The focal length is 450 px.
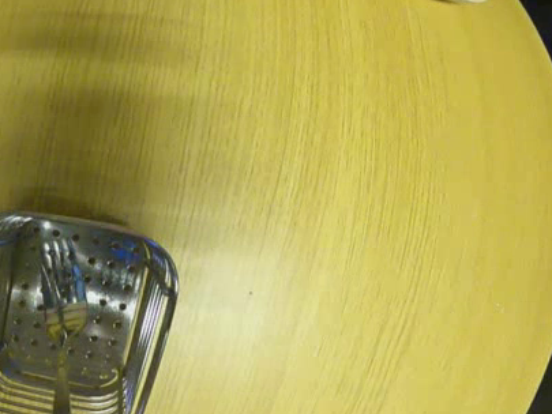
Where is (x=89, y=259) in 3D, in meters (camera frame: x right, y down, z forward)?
(-0.094, 0.030, 0.210)

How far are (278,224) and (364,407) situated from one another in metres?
0.155

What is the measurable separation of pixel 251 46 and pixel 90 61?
9.4 cm

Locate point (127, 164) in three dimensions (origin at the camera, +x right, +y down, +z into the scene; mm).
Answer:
(-78, -28, 233)

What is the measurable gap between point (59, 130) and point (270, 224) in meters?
0.130

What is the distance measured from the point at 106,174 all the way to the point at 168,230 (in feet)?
0.158

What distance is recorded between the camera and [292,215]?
260 millimetres

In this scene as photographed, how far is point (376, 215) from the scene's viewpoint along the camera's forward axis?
27.7 cm

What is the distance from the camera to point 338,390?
0.894ft

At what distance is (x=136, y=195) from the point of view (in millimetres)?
234

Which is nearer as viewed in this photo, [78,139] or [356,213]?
[78,139]

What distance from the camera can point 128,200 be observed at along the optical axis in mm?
233

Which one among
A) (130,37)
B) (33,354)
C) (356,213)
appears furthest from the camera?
(356,213)

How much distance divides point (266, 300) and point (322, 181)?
8.5 centimetres

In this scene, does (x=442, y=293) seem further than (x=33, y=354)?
Yes

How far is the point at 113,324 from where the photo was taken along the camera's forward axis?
21.6 cm

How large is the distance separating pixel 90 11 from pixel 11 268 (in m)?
0.183

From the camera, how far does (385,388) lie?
0.932ft

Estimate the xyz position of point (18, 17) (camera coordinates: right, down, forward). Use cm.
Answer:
(-13.1, -14.3, 22.0)

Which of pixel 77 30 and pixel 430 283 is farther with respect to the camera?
pixel 430 283

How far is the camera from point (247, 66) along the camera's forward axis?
0.840 feet

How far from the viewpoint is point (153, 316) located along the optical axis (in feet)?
0.728

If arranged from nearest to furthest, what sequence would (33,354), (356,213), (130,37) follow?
(33,354), (130,37), (356,213)
